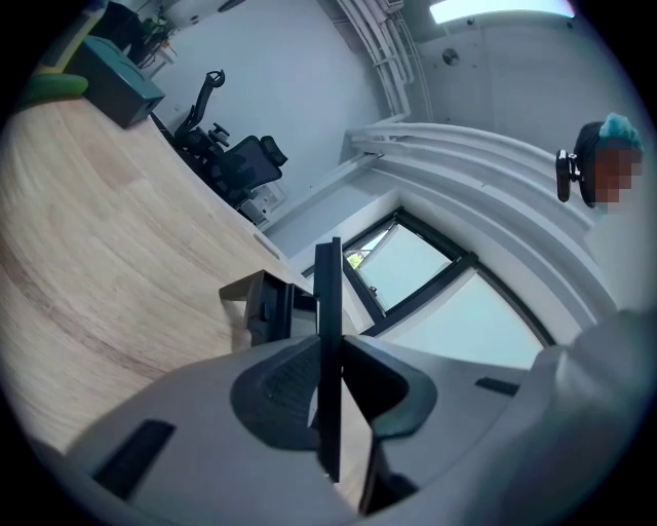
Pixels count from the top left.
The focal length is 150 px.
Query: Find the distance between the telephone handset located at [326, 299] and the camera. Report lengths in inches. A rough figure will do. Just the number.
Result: 4
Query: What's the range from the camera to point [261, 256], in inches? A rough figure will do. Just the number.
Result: 15
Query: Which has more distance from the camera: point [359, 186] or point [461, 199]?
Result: point [359, 186]
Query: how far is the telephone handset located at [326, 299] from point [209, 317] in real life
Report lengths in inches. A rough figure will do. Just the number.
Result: 6
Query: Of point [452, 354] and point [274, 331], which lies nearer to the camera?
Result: point [274, 331]
